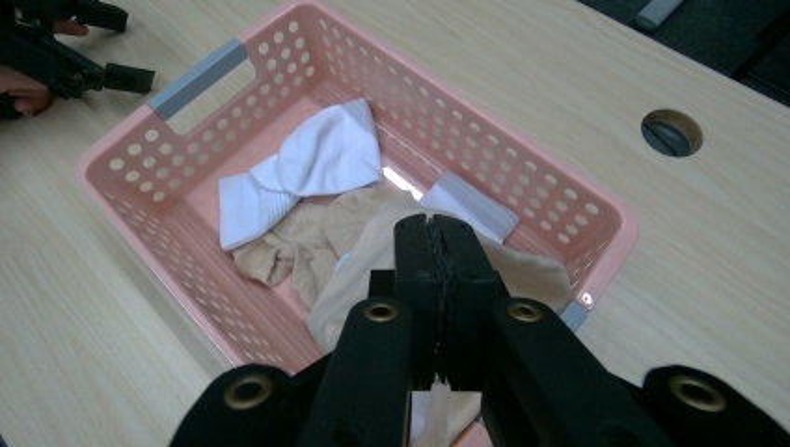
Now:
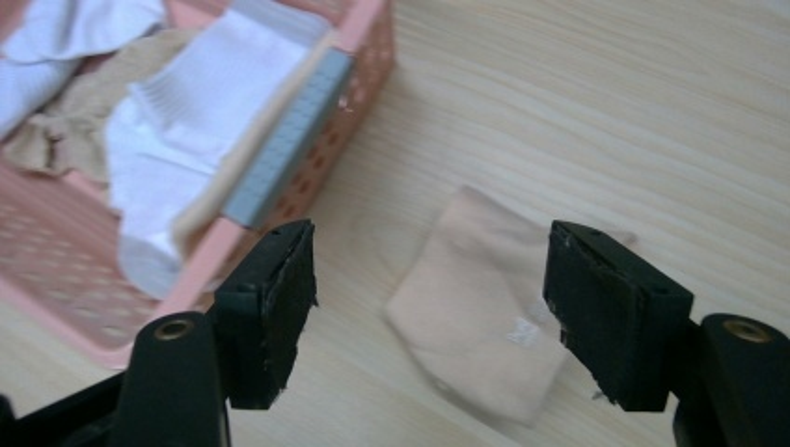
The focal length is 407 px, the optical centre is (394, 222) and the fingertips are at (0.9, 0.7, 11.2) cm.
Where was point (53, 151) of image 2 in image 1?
[274, 267]
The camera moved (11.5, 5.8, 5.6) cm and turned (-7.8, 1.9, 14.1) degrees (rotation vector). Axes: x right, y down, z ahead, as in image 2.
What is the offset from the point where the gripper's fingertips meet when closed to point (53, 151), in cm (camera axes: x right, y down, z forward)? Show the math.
In image 1: (274, 267)
Lens distortion: small
Without the rotation = (274, 267) rotated by (7.8, -1.9, -14.1) degrees = (269, 242)
Disparity in x = 269 - 53 = 216 px
Pixels from centre = 269 - 394 = -125 px
Depth = (focal length * move right - pixels from centre * move ahead) / disparity = (407 * 11.5 - (-125) * 5.6) / 216 = (4680.5 - (-700)) / 216 = 5380.5 / 216 = 24.9 cm
Right of the camera ≈ -21.1 cm
Down from the camera ≈ -4.4 cm
Offset = (right, down, depth) - fingertips = (-21.1, -4.4, 24.9) - (0.9, 0.7, 11.2) = (-22.0, -5.1, 13.7) cm
If I closed now, would that point be between the fingertips? no
